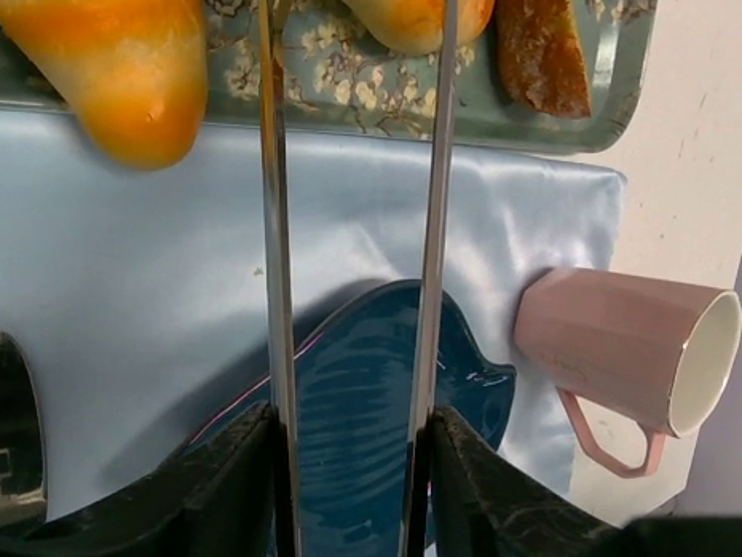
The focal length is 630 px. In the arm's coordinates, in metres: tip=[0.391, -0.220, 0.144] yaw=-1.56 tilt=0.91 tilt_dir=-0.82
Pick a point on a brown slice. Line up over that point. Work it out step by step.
Brown slice: at (541, 66)
Where the gripper would land: (139, 318)
Offset right in the picture ≈ 0.192 m
Offset up in the picture ≈ 0.097 m
Picture right, in the arm's axes = (cos(yaw), sin(yaw)) = (cos(-1.56), sin(-1.56)) = (0.011, -1.000)
Picture up, in the arm's axes = (-sin(yaw), cos(yaw)) = (1.000, 0.011)
Move = offset right * picture right + offset up * picture up = 0.192 * (0.011, -1.000) + 0.097 * (1.000, 0.011) = (0.099, -0.191) m
Target = tip + move = (0.391, -0.220) + (0.099, -0.191) = (0.490, -0.411) m
Length of the move = sqrt(0.099^2 + (-0.191)^2) = 0.215 m
Lined up before moving (within 0.02 m)? 0.215 >= 0.02, so no
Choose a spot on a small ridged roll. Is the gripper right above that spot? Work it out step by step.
Small ridged roll: at (112, 29)
Where the gripper would land: (139, 318)
Offset right in the picture ≈ -0.017 m
Offset up in the picture ≈ 0.090 m
Picture right, in the arm's axes = (cos(yaw), sin(yaw)) = (cos(-1.56), sin(-1.56)) = (0.011, -1.000)
Picture up, in the arm's axes = (-sin(yaw), cos(yaw)) = (1.000, 0.011)
Move = offset right * picture right + offset up * picture up = -0.017 * (0.011, -1.000) + 0.090 * (1.000, 0.011) = (0.090, 0.018) m
Target = tip + move = (0.391, -0.220) + (0.090, 0.018) = (0.481, -0.202) m
Length of the move = sqrt(0.090^2 + 0.018^2) = 0.092 m
Lined up (within 0.02 m)? 0.092 >= 0.02, so no
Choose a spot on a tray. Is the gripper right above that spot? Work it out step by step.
Tray: at (347, 86)
Where the gripper would land: (139, 318)
Offset right in the picture ≈ 0.097 m
Offset up in the picture ≈ 0.084 m
Picture right, in the arm's axes = (cos(yaw), sin(yaw)) = (cos(-1.56), sin(-1.56)) = (0.011, -1.000)
Picture up, in the arm's axes = (-sin(yaw), cos(yaw)) = (1.000, 0.011)
Move = offset right * picture right + offset up * picture up = 0.097 * (0.011, -1.000) + 0.084 * (1.000, 0.011) = (0.085, -0.096) m
Target = tip + move = (0.391, -0.220) + (0.085, -0.096) = (0.476, -0.316) m
Length of the move = sqrt(0.085^2 + (-0.096)^2) = 0.128 m
Lined up (within 0.02 m)? 0.128 >= 0.02, so no
